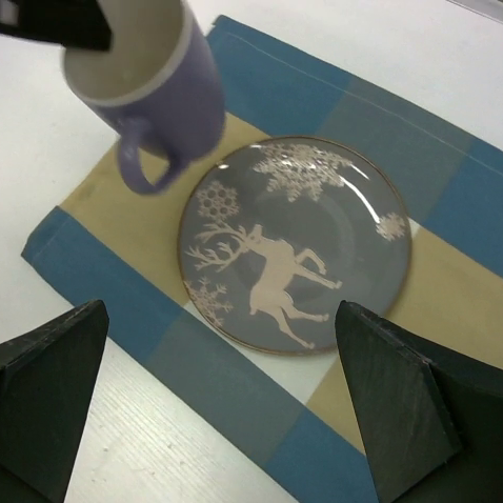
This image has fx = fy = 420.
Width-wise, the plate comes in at 0.210 m.
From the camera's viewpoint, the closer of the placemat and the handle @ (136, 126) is the handle.
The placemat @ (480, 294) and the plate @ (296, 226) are 0.171 m apart.
